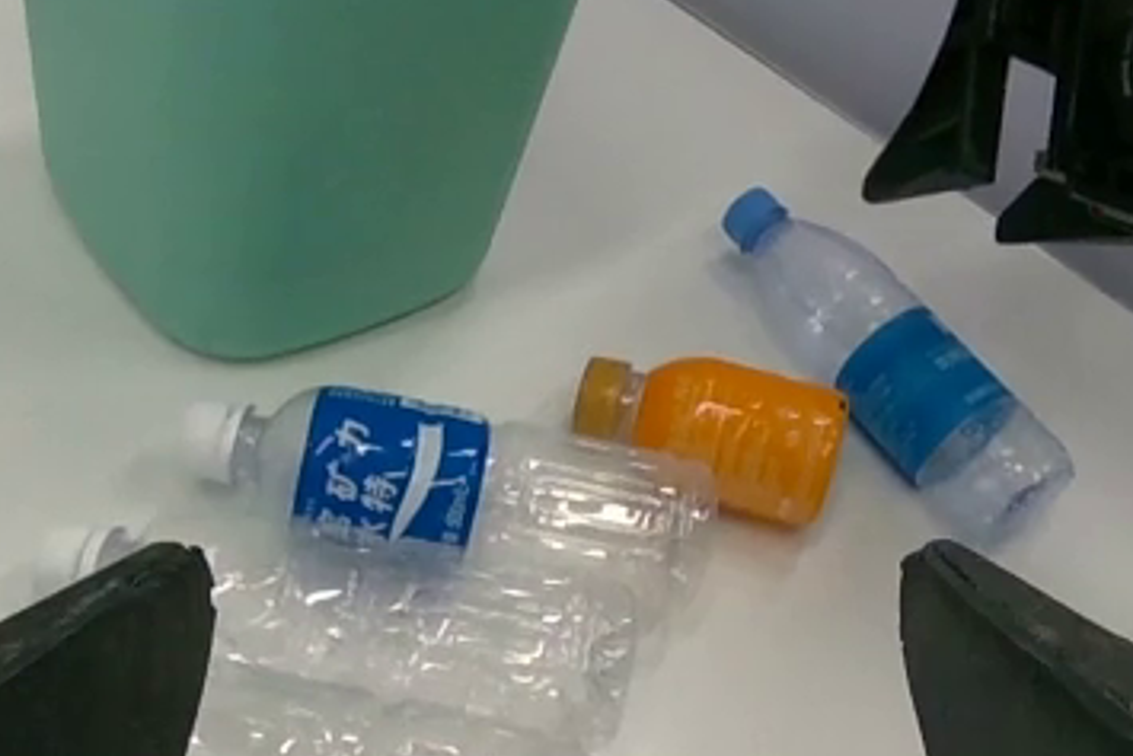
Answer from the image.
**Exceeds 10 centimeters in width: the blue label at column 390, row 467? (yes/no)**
No

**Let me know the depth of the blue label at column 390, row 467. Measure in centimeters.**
Approximately 46.4 centimeters

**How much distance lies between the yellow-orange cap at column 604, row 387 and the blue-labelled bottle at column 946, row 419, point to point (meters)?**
Approximately 0.163 meters

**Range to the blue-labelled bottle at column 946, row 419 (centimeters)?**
Approximately 58.4 centimeters

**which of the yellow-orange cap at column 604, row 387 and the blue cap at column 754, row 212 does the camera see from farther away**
The blue cap

